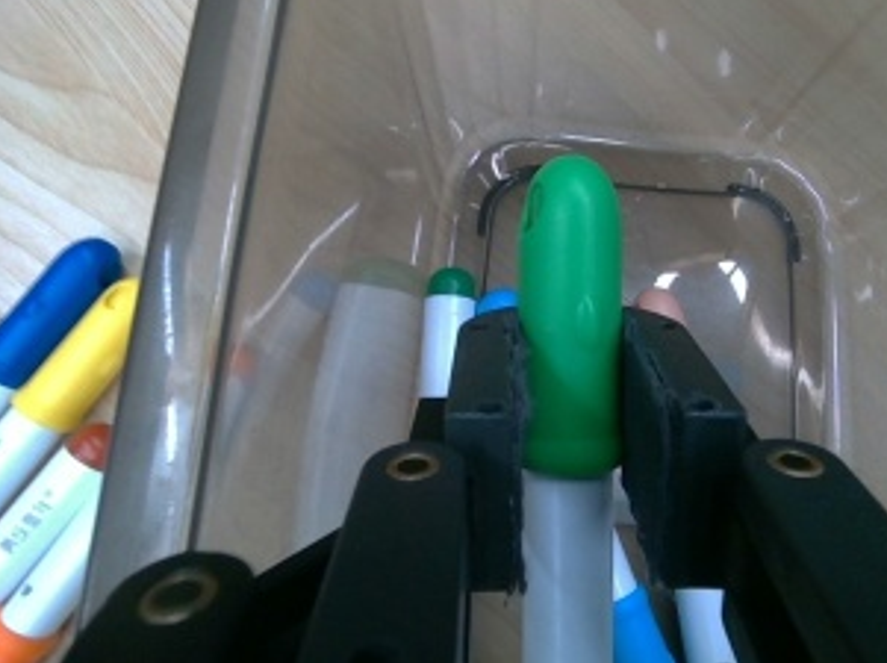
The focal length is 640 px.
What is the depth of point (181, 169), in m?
0.071
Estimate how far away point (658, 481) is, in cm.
7.6
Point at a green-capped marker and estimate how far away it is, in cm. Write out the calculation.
Location: (570, 222)
Endpoints: (520, 316), (620, 316)
Span in pixels = 620 - 520 = 100 px
Real span ≈ 1.6 cm
Distance from the camera = focal length · real span / span in pixels = 640 · 1.6 / 100 = 10.2 cm
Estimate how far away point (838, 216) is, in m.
0.213
